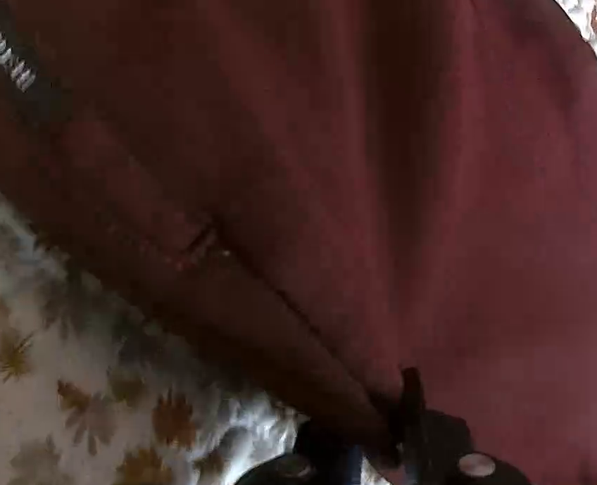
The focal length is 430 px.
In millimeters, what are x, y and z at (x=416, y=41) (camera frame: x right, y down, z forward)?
(35, -66, 126)

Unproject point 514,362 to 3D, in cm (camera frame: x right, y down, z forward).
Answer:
(8.1, 4.5, 14.4)

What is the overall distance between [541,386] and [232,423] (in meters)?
0.126

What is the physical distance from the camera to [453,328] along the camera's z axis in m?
0.135

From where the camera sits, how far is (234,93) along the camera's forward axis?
3.58 inches

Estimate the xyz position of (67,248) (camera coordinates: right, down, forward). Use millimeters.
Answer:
(-48, 0, 81)

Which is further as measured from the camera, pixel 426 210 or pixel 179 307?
pixel 426 210

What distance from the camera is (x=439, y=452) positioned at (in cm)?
7.4

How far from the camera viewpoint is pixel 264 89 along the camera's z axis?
0.315 feet

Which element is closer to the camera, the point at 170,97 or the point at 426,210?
the point at 170,97

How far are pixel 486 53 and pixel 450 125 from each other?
0.176 ft

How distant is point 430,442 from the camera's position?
7.8 centimetres

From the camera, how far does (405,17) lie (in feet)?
0.409

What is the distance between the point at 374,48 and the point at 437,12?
27 mm

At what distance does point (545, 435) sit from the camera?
0.147m

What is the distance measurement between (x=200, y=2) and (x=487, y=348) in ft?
0.459

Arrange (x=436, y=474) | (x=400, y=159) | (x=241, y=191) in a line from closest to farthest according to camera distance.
1. (x=436, y=474)
2. (x=241, y=191)
3. (x=400, y=159)

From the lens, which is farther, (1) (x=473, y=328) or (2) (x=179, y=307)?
(1) (x=473, y=328)

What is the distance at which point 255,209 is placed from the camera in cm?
9.1

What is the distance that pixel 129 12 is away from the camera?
83 millimetres

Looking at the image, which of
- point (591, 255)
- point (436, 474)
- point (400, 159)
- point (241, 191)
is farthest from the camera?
point (591, 255)

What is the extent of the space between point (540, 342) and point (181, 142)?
148mm

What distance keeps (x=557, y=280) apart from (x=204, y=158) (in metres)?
0.148
